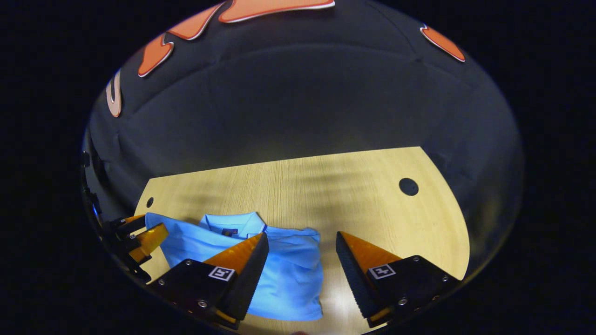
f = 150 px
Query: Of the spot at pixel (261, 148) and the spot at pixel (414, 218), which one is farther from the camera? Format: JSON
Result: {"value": "spot at pixel (261, 148)"}
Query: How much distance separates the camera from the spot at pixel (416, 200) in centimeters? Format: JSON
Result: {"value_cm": 24.6}
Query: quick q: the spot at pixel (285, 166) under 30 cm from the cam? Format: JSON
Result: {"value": false}
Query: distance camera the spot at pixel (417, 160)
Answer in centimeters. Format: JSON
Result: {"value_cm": 31.9}
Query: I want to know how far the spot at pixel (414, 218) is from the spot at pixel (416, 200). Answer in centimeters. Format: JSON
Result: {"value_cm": 5.2}
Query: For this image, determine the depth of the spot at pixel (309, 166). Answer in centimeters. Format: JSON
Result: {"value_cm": 36.2}
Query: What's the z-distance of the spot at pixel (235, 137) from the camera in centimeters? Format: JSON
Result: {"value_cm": 29.9}
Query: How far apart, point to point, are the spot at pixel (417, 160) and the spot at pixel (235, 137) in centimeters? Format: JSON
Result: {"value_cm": 47.2}
